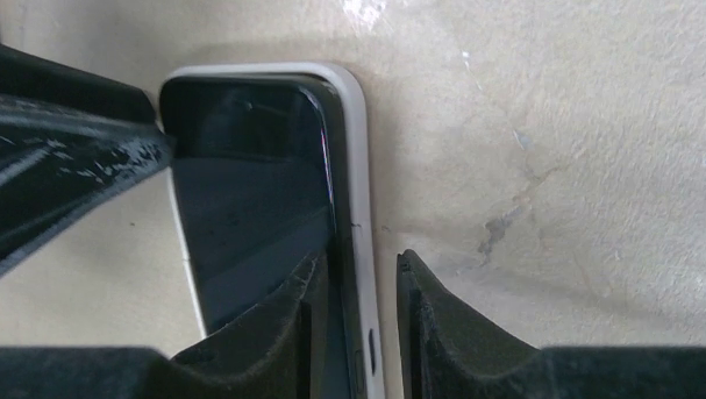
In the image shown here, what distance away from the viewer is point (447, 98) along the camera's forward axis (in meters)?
0.145

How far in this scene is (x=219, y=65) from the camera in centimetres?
16.2

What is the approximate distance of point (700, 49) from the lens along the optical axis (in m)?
0.116

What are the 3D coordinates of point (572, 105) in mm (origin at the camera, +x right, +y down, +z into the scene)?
(58, -25, 132)

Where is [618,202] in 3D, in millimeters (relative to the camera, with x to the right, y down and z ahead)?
(72, 1, 134)

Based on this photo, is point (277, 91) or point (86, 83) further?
point (86, 83)

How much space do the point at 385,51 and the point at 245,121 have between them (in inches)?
1.85

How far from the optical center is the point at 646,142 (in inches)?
5.00

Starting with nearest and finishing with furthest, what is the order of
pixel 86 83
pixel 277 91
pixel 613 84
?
pixel 613 84 → pixel 277 91 → pixel 86 83

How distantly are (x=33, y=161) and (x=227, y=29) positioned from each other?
2.79 inches

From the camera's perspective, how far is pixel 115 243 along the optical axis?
228mm

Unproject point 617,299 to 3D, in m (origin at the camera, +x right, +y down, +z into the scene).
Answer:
(0.076, 0.029, 0.142)

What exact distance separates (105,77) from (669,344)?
0.201 metres

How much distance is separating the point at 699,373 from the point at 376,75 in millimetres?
130

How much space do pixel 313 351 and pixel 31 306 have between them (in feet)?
0.776

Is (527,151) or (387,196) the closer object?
(527,151)

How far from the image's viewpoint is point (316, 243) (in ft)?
0.511

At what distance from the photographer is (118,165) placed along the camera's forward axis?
158 millimetres

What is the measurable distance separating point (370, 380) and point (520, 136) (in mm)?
96

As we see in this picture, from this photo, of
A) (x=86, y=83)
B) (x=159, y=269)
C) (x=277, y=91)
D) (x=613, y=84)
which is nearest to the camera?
(x=613, y=84)

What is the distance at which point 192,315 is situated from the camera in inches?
8.75

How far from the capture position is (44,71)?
164mm

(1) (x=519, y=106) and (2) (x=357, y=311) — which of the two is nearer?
(1) (x=519, y=106)
